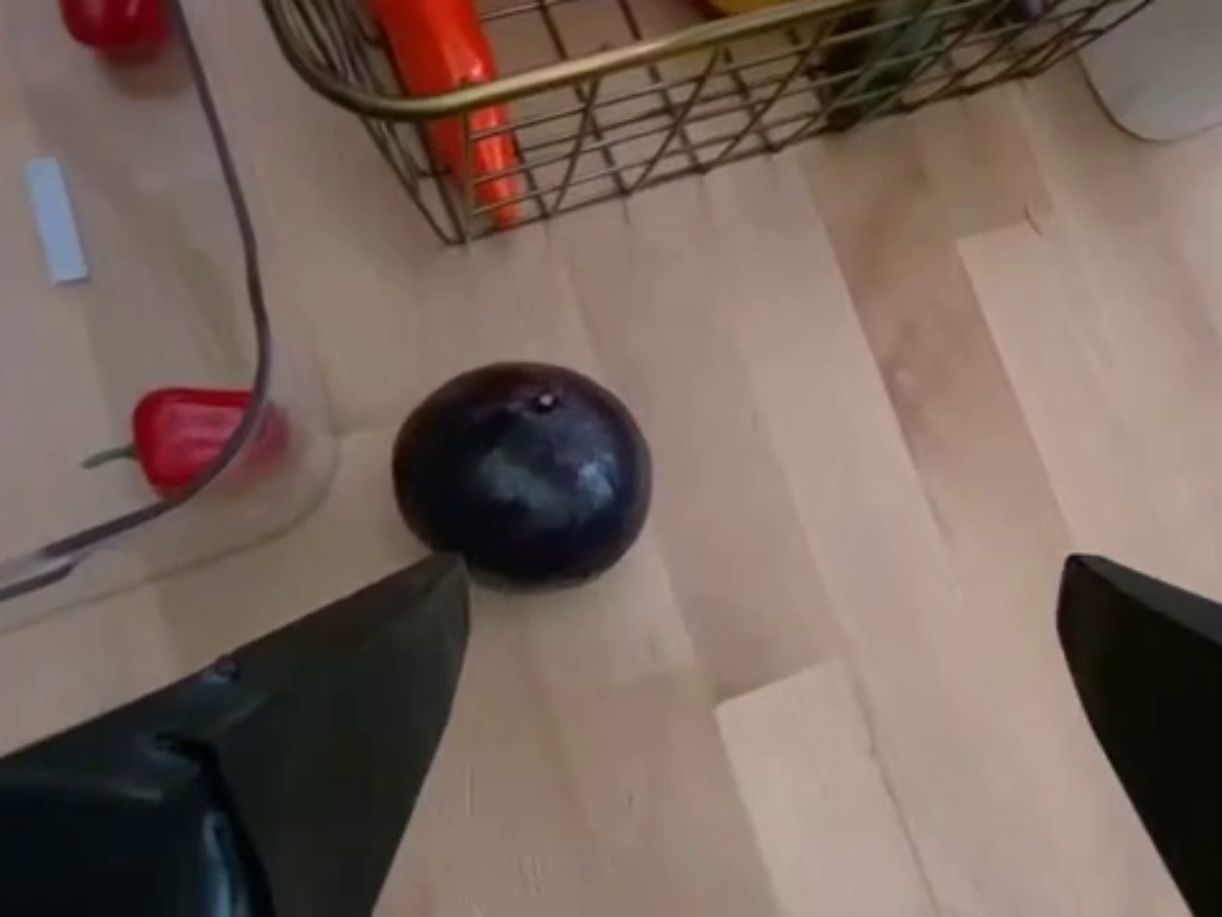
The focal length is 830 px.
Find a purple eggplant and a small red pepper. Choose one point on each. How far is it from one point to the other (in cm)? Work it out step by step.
Purple eggplant: at (523, 477), depth ≈ 20.8 cm
Small red pepper: at (192, 434), depth ≈ 21.6 cm
Offset in the image plane ≈ 9.0 cm
Depth offset = 21.6 - 20.8 = 0.8 cm
Straight-line distance = sqrt(offset in the image plane^2 + depth offset^2) = sqrt(9.0^2 + 0.8^2) = 9.0 cm
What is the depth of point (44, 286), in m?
0.24
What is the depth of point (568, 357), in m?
0.27
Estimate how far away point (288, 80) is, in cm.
27.0
